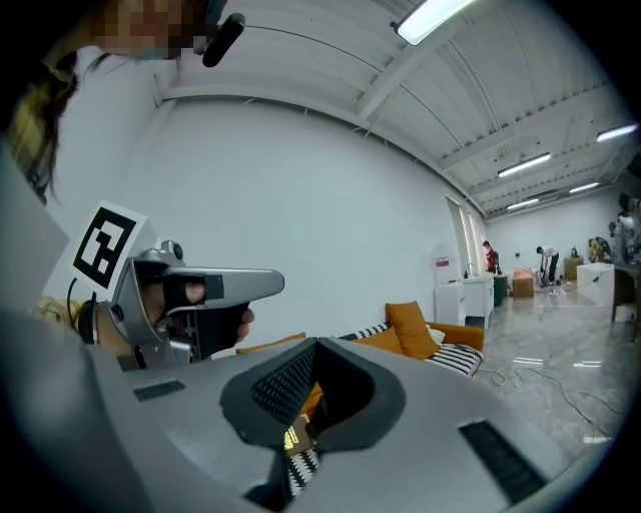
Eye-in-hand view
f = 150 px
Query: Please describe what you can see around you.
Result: I'm in a large white-walled room with long ceiling lights and a shiny grey floor, and there is a sofa with orange and black-and-white patterned cushions in front of me. A person close by on the left is holding a grey hand-held device with a black-and-white square marker. Other people and some boxes and white furniture are in the background on the right.
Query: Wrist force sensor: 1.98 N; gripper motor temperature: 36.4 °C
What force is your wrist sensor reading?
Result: My wrist force sensor reads 1.98 N.
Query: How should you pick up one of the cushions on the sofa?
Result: Pinch a corner gently and lift slowly.
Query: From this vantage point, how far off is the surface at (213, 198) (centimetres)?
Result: approx. 76.5 cm
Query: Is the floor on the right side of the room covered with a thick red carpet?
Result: No, the floor there is bare, grey and shiny.
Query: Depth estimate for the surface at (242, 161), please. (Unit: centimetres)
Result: approx. 86.6 cm
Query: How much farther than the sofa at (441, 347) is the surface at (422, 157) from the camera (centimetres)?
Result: approx. 80.4 cm
